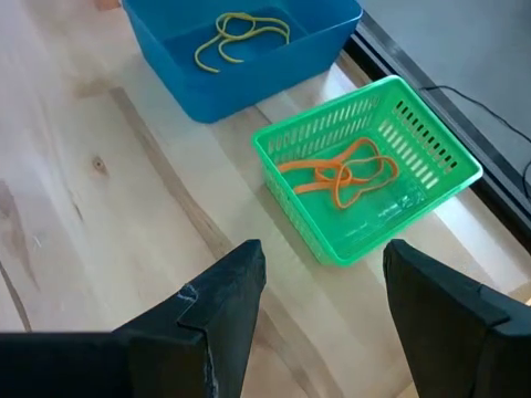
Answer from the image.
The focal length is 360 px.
Is the green basket seen at <382, 114> currently to the right of your hand?
1: No
2: Yes
2: Yes

Look at the green basket seen at <382, 114>: is the blue basket seen at <173, 22> to its left or its right in the photo?
1: right
2: left
2: left

Would the fingertips go beyond being level with the blue basket seen at <173, 22> if the gripper moved 50 centimeters the way it points?
1: No
2: Yes
2: Yes

If the green basket seen at <382, 114> were slid to the blue basket seen at <173, 22>, which way would it move in the image, down or up?
1: down
2: up
2: up

